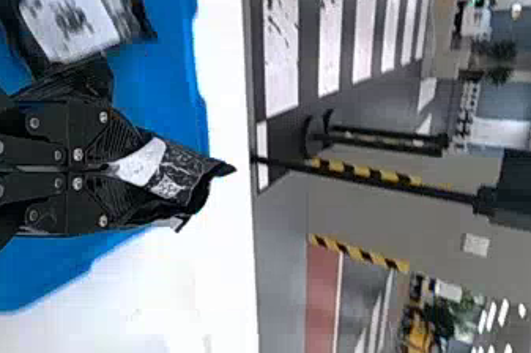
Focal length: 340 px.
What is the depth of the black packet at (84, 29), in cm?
28.3
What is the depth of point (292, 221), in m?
2.596
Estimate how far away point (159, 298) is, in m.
0.476
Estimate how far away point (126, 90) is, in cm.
37.4
